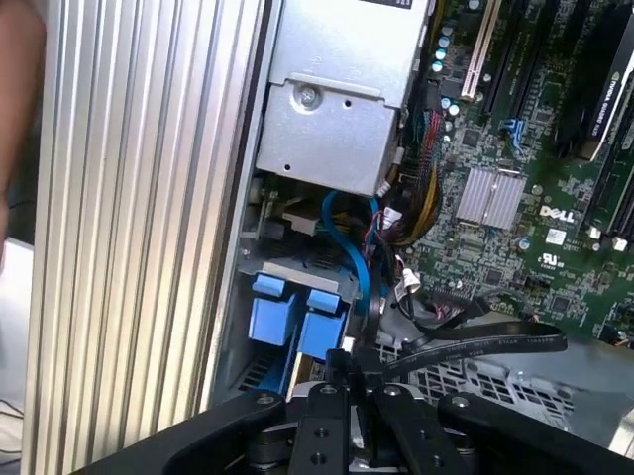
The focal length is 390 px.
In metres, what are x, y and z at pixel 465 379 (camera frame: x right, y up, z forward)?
(0.127, -0.119, 0.335)

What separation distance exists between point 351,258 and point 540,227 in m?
0.17

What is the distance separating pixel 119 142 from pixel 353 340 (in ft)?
1.00

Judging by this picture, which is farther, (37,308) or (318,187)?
(37,308)

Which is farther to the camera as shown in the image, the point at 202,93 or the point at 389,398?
the point at 202,93

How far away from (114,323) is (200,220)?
0.16 m

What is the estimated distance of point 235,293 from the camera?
239mm

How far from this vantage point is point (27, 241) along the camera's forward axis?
66.7 cm

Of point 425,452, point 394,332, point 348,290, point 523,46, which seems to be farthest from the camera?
point 394,332

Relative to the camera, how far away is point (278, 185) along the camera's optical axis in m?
0.23

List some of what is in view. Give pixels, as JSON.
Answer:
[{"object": "flat black wire", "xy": [475, 346]}]

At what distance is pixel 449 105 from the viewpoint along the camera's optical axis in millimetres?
306

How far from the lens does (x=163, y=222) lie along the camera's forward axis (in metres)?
0.40

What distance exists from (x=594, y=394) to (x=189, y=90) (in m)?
0.42

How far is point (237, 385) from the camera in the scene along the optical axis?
0.965ft

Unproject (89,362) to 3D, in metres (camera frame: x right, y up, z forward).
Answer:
(-0.263, -0.140, 0.448)

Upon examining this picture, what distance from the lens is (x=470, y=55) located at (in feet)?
0.97

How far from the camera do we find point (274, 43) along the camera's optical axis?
7.29 inches
